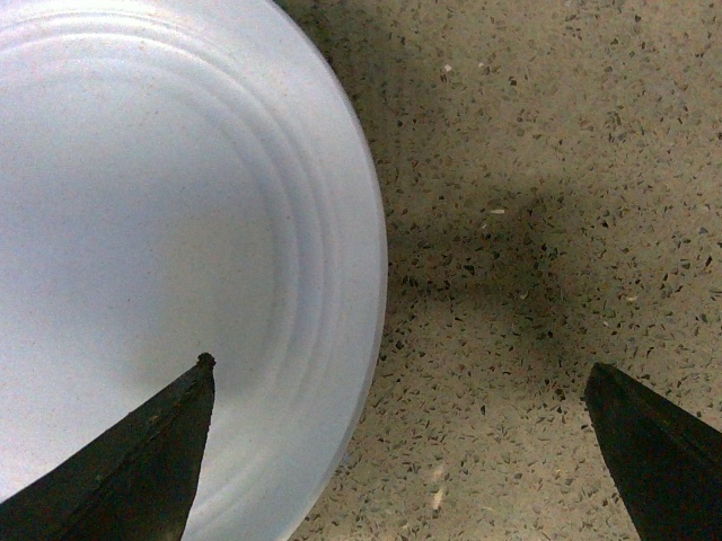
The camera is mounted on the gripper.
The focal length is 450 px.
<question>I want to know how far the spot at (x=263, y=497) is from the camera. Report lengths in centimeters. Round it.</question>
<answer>around 13 centimeters</answer>
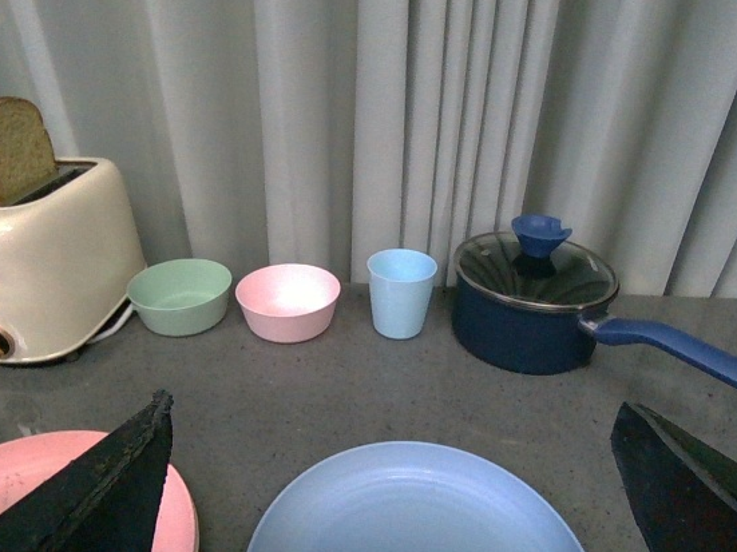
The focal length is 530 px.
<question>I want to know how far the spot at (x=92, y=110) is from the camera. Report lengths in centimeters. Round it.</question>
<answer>around 62 centimeters</answer>
